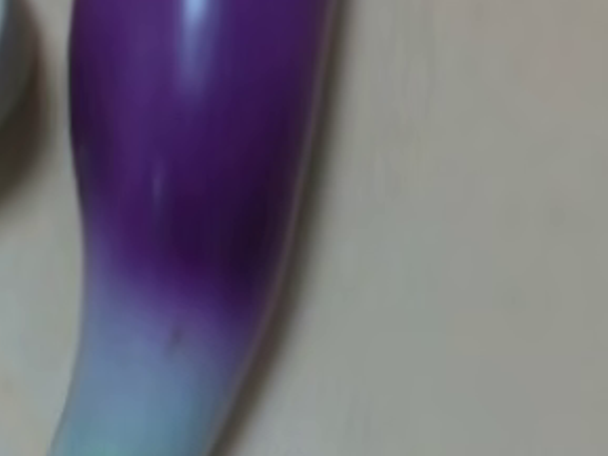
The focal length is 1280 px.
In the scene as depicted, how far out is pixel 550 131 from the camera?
0.909ft

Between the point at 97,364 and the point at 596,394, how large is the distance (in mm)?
105

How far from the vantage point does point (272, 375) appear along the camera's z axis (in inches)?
10.57

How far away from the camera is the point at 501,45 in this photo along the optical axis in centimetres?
27.8

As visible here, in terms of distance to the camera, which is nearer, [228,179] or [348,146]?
[228,179]

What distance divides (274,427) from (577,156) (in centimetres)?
8.5

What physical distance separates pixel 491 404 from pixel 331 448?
0.03 meters

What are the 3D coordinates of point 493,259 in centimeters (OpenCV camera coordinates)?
(3.9, 0.7, 27.4)

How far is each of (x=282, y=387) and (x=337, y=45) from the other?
2.89 inches

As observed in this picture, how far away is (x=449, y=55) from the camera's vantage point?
0.909 ft

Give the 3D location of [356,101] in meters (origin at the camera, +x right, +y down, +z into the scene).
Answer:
(0.011, -0.027, 0.275)

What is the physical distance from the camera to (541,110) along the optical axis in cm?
27.7

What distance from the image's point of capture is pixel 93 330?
0.24 meters

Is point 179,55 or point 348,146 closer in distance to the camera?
point 179,55

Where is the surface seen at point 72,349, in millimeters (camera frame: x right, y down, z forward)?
(-49, 26, 267)

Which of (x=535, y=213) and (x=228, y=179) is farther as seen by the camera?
(x=535, y=213)

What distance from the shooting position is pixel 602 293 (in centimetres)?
27.5

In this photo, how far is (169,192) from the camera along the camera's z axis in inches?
9.04

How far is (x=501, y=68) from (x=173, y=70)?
8.2cm

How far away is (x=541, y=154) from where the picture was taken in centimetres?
27.7
